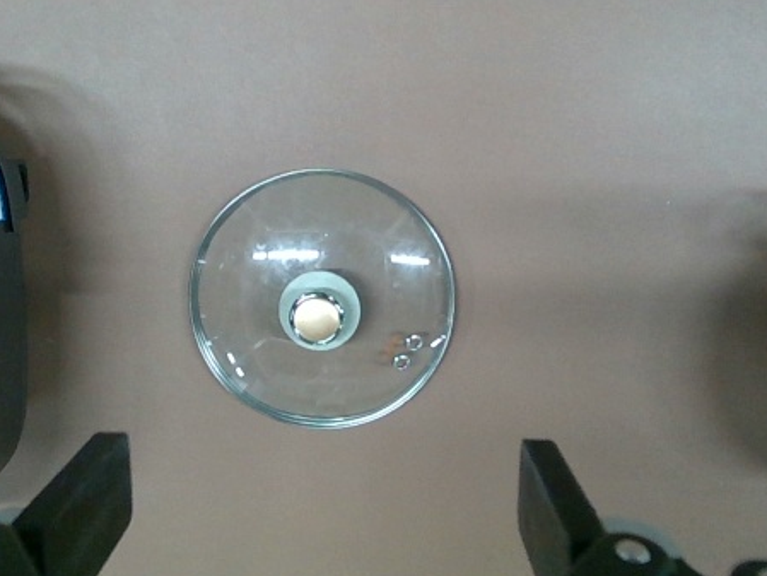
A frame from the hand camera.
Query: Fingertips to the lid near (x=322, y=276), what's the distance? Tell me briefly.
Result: About 41.1 cm.
